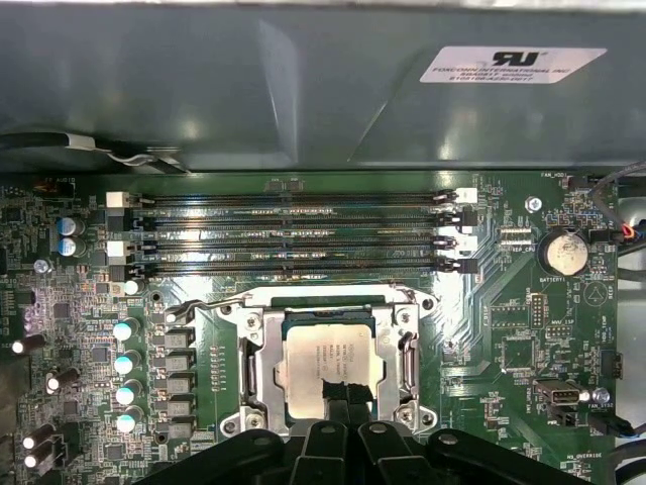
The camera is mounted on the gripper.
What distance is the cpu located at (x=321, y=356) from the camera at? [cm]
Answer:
18
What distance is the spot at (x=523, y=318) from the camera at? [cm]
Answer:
20
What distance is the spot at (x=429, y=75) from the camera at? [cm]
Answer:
8
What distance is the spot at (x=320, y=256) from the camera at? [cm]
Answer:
19
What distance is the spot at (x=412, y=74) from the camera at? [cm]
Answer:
8
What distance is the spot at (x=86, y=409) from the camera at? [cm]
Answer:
19
